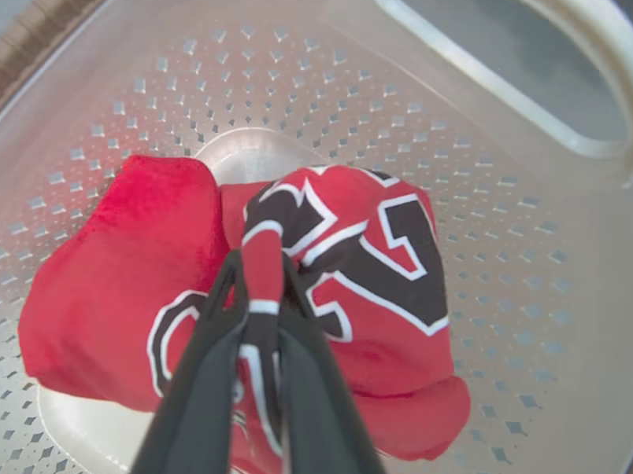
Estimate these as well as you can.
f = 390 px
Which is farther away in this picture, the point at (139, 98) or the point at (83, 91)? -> the point at (139, 98)
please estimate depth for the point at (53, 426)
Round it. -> approx. 20 centimeters
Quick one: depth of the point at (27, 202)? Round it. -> approx. 14 centimeters
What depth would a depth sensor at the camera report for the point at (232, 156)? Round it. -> approx. 23 centimeters
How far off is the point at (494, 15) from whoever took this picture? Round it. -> approx. 30 centimeters
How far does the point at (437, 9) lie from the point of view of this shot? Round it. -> approx. 28 centimeters
